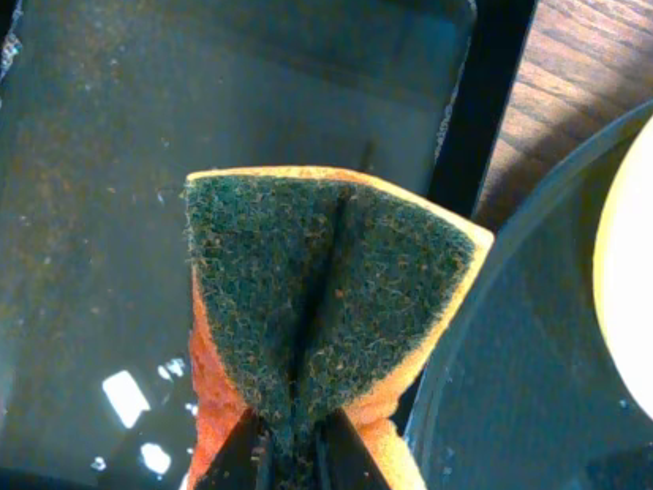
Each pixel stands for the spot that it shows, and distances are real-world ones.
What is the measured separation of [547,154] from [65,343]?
0.216 meters

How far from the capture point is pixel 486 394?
0.227 m

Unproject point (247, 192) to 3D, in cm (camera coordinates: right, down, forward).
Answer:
(-1.4, -0.9, 8.9)

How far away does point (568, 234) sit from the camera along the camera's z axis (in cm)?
22.4

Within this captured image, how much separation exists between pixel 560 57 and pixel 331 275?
0.184 m

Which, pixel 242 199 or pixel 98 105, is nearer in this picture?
pixel 242 199

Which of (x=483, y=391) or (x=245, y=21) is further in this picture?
(x=483, y=391)

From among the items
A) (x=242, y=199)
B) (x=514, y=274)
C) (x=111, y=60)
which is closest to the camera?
(x=242, y=199)

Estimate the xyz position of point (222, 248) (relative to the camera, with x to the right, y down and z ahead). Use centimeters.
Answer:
(-1.8, 0.1, 8.6)

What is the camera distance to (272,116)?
20.3cm

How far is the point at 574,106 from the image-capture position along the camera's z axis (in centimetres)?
22.5

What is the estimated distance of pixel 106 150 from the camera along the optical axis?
195 mm

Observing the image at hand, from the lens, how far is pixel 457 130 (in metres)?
0.206

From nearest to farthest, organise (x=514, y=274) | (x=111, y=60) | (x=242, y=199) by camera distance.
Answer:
(x=242, y=199) → (x=111, y=60) → (x=514, y=274)

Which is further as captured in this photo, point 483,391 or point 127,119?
point 483,391

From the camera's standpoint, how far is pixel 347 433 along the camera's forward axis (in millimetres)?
79

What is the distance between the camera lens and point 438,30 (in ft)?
0.688

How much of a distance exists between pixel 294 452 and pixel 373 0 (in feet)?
0.597

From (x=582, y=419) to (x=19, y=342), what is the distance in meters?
0.243

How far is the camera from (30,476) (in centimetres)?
20.3

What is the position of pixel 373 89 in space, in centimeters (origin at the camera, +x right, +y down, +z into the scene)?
(1.9, -6.3, 20.8)

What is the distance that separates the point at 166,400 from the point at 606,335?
17.9cm

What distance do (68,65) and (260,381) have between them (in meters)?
0.167
